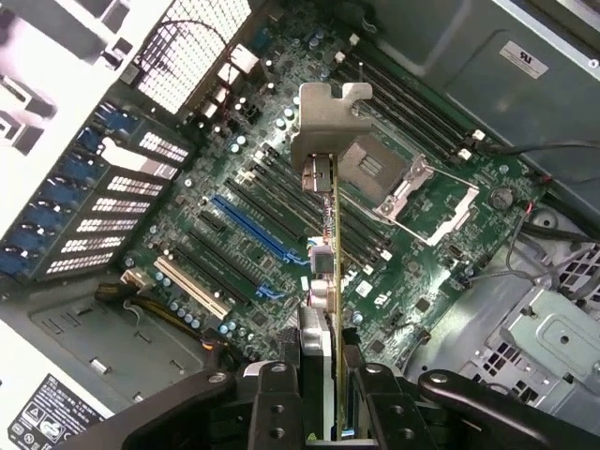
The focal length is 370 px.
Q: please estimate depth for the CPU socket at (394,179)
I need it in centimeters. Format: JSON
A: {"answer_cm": 34.7}
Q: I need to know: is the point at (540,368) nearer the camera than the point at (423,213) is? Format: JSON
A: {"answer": true}
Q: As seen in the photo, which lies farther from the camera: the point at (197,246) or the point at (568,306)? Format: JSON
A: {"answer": "point at (197,246)"}
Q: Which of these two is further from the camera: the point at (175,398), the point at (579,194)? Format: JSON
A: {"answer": "point at (579,194)"}
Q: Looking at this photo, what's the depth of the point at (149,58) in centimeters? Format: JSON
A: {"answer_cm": 24.7}
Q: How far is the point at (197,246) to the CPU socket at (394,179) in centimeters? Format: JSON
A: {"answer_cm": 20.1}
